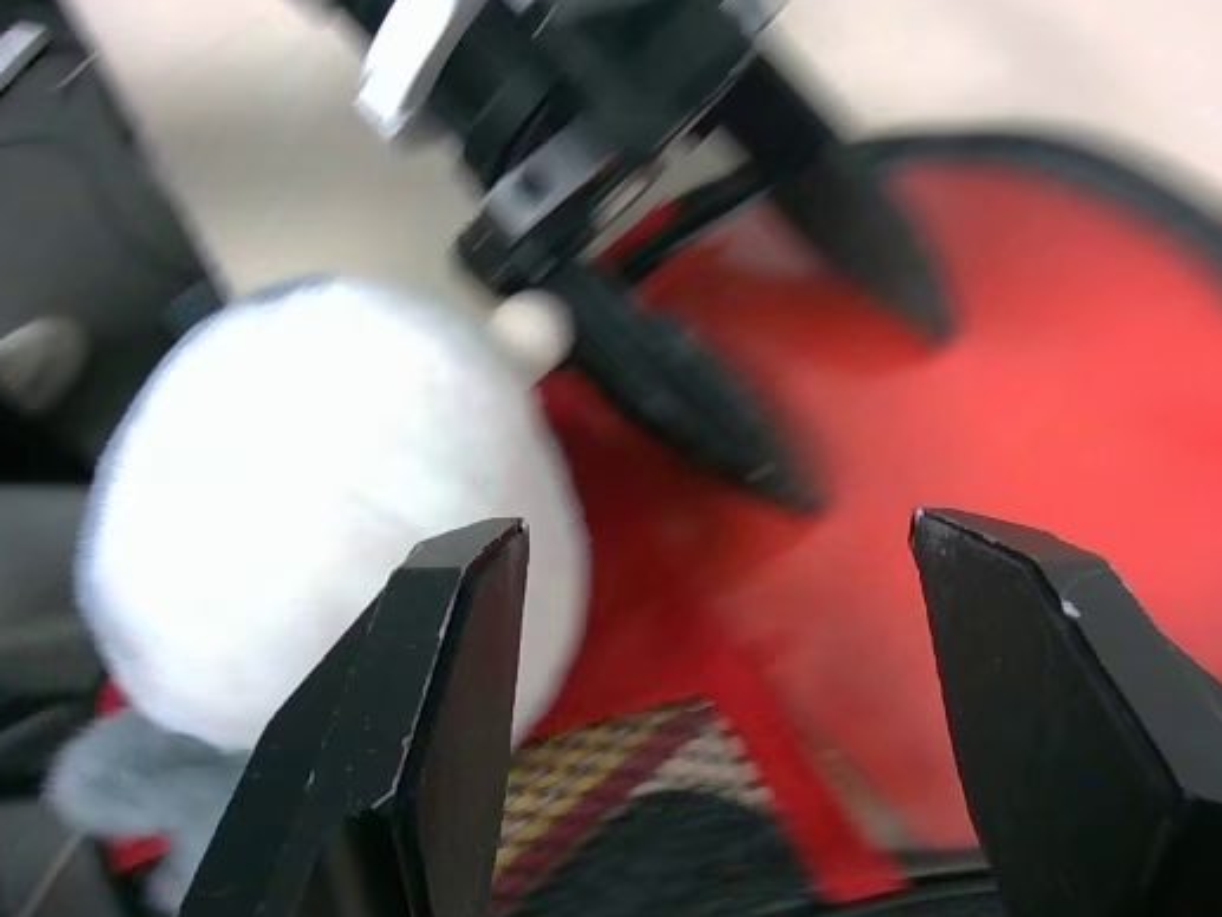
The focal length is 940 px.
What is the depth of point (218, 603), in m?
0.127
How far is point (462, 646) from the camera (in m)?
0.073
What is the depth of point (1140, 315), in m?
0.203
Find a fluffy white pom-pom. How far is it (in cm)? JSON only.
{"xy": [332, 424], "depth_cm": 13.3}
